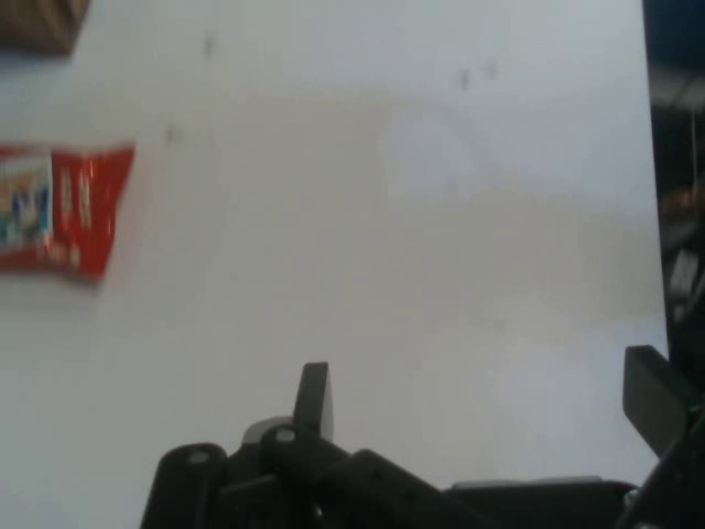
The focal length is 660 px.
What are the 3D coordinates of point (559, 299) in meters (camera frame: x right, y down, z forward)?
(0.125, 0.022, 0.405)

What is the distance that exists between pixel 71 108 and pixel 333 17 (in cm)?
18.9

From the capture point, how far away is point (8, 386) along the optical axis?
1.246 ft

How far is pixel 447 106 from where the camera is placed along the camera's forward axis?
0.452 meters

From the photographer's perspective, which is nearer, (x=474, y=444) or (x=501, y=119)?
(x=474, y=444)

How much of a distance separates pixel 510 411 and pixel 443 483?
5.6 centimetres

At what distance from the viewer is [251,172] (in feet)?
1.414

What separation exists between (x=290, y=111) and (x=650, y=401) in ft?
1.114

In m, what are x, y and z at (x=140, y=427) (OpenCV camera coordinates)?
(-0.118, 0.091, 0.373)

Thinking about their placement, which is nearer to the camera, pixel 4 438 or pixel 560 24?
pixel 4 438

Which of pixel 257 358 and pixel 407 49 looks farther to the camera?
pixel 407 49

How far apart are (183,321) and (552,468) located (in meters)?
0.226

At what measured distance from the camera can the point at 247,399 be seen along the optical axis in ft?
1.247

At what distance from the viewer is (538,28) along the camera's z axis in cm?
47.6

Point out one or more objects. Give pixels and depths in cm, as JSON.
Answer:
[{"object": "wooden box", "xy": [39, 22], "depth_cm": 42.3}, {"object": "red packet", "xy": [61, 211], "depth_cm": 39.8}]

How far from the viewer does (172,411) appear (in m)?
0.377

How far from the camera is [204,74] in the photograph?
45.6 cm

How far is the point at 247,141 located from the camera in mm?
439
